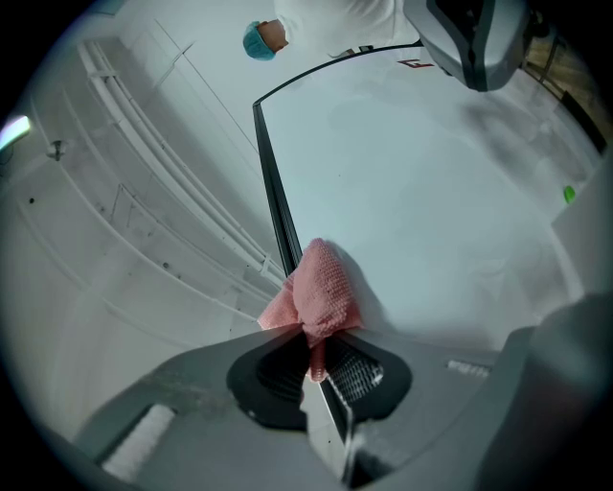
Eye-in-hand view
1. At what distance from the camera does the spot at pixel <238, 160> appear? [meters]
approx. 1.291 m
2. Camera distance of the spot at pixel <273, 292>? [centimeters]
approx. 239.1 cm
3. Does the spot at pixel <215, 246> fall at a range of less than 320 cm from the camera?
yes
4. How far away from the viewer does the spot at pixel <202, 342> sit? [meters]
approx. 1.372 m
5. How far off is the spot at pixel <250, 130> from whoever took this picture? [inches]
approx. 43.2 in
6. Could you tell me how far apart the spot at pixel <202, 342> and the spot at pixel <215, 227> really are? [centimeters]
approx. 144.8 cm
